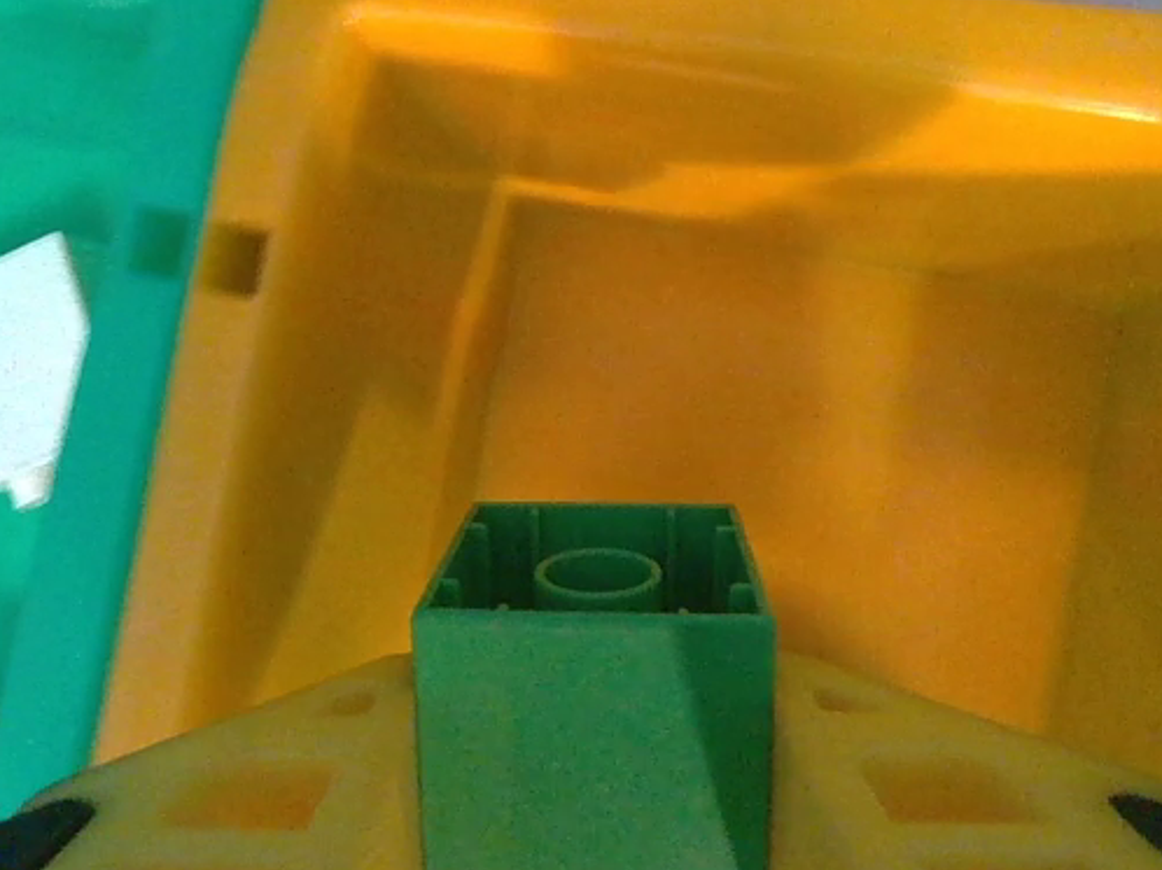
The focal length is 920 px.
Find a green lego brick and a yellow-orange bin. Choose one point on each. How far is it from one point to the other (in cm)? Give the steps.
Green lego brick: pixel (593, 640), depth ≈ 7.6 cm
Yellow-orange bin: pixel (927, 278), depth ≈ 14.9 cm
Gap in the image plane ≈ 6.7 cm
Depth gap = 14.9 - 7.6 = 7.3 cm
Straight-line distance = √(gap in the image plane² + depth gap²) = √(6.7² + 7.3²) = 9.9 cm
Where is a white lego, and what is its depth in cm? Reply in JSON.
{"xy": [3, 330], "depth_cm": 16.2}
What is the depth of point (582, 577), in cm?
10.1
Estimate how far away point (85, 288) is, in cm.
16.2
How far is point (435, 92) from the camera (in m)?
0.11
